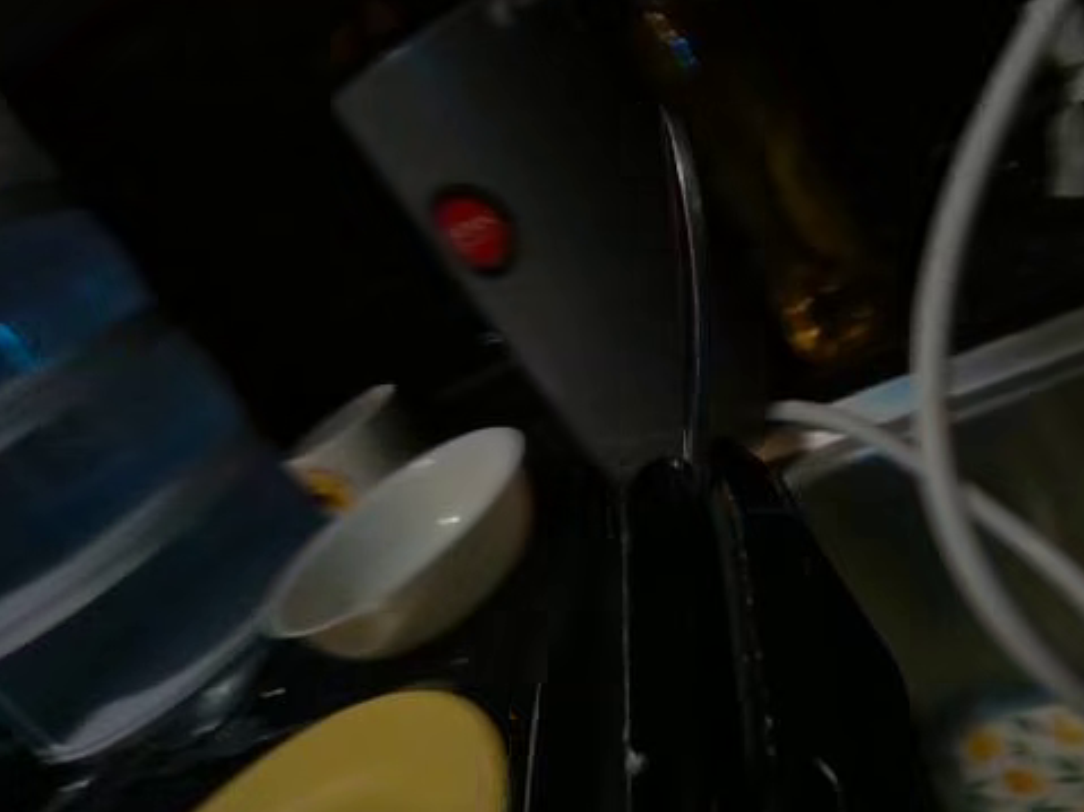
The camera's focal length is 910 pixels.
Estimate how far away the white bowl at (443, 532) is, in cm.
42.4
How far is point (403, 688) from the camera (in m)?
0.43
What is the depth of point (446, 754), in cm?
32.7
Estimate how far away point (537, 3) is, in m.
0.38
